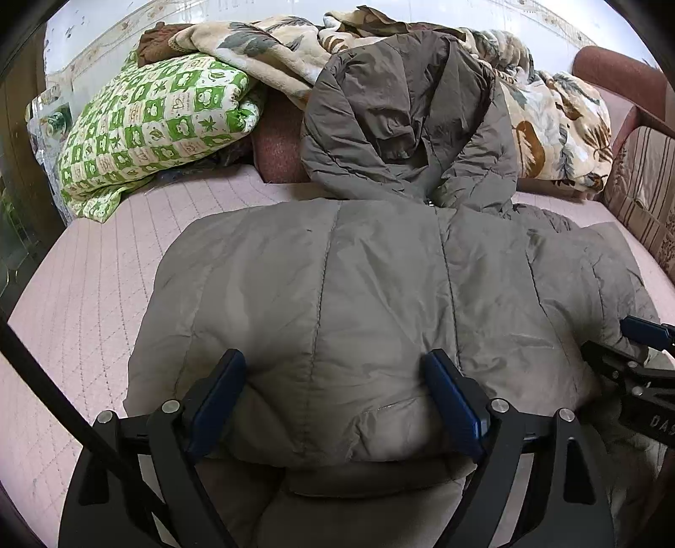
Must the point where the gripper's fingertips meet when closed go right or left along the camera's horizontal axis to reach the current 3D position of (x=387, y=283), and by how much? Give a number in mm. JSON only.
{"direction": "right", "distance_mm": 26}

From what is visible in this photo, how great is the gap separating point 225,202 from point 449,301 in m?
0.34

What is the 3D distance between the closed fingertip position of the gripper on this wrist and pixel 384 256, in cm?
5.6

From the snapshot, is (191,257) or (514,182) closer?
(191,257)

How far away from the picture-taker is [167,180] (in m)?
0.39

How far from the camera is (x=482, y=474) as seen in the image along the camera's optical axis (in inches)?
1.64

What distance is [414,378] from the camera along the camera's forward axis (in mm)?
101

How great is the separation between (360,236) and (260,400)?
0.337ft

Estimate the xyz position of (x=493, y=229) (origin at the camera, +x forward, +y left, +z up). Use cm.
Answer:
(16.0, -11.3, 3.7)

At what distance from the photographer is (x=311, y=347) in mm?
107

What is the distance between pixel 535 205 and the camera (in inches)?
13.65

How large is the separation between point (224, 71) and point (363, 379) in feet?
1.32

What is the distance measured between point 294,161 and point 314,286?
13.24 inches

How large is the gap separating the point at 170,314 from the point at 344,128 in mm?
245

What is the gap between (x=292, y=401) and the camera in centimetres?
9.5

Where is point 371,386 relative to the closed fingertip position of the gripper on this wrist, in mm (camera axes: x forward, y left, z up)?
(-34, -14, -7)

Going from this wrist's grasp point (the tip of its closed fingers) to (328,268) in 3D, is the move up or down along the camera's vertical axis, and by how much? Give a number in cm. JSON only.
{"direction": "up", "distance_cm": 4.1}

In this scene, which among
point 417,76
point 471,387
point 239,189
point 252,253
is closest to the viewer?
point 471,387

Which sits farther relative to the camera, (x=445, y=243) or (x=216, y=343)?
(x=445, y=243)

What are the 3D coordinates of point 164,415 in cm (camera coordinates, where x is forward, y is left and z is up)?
(6.0, 5.4, -4.2)

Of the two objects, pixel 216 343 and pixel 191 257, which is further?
pixel 191 257

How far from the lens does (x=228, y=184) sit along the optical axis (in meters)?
0.38

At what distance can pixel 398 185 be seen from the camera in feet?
0.89

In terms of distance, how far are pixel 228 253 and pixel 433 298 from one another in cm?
12.2

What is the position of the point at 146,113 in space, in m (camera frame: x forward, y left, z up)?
(0.245, 0.282, 0.250)

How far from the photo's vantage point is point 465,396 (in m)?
0.07

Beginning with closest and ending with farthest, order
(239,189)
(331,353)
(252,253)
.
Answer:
(331,353), (252,253), (239,189)
